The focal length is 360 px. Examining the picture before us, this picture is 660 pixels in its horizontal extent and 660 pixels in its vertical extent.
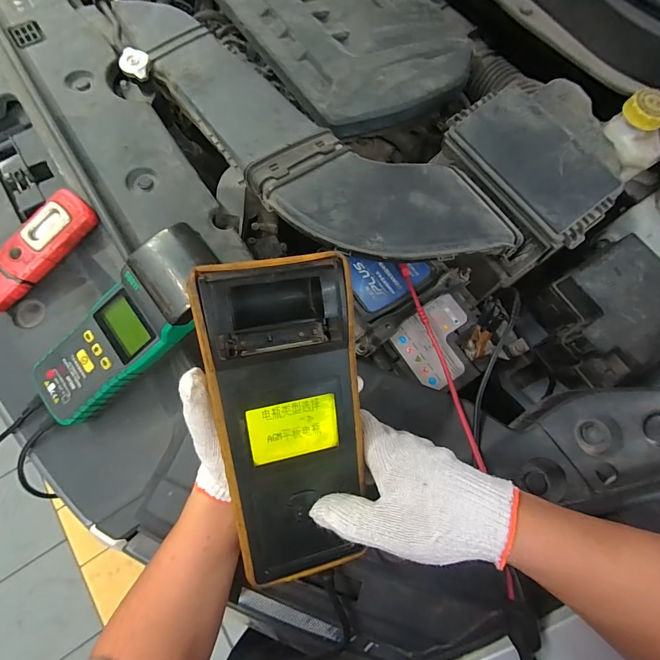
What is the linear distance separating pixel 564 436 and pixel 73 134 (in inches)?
27.49

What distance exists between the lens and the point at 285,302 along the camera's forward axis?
0.255m

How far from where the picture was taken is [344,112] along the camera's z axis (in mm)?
558

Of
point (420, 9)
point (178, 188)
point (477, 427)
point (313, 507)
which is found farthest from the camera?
point (420, 9)

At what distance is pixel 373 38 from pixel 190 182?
416 millimetres

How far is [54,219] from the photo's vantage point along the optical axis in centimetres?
42.4

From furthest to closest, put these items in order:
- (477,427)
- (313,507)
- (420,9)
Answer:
(420,9), (477,427), (313,507)

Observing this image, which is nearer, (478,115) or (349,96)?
(478,115)

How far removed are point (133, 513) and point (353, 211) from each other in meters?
0.404

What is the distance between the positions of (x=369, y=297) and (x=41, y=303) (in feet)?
1.359

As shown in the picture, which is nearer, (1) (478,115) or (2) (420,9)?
(1) (478,115)

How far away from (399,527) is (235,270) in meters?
0.197

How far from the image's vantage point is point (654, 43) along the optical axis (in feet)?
1.626

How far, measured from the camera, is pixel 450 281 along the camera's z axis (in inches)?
20.29

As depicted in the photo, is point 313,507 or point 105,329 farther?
point 105,329

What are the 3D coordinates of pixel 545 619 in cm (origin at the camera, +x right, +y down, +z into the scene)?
(17.5, 23.6, 29.2)

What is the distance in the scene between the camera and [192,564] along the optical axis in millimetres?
289

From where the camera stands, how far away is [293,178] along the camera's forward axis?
44.8 cm

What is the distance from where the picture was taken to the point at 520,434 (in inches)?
13.50

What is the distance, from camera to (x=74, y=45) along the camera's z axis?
561 millimetres

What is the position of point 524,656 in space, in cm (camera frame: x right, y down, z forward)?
(15.0, 25.2, 27.7)

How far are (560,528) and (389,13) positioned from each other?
79.9 centimetres

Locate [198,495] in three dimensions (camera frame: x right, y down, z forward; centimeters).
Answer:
(-11.1, 14.0, 30.3)
